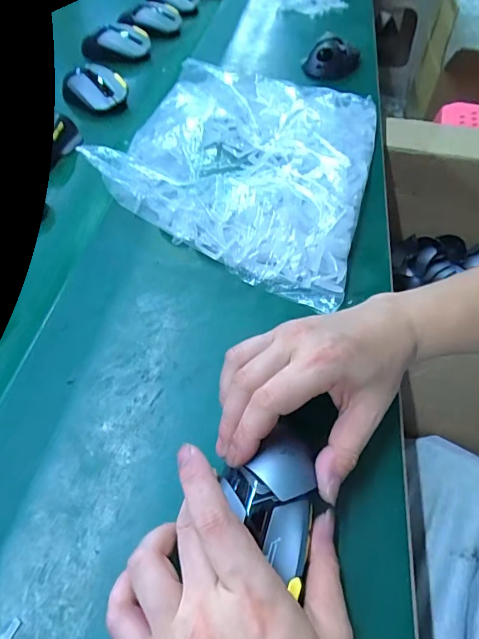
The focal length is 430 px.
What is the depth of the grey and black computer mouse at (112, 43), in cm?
78.7
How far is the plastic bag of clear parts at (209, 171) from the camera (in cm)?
50.0
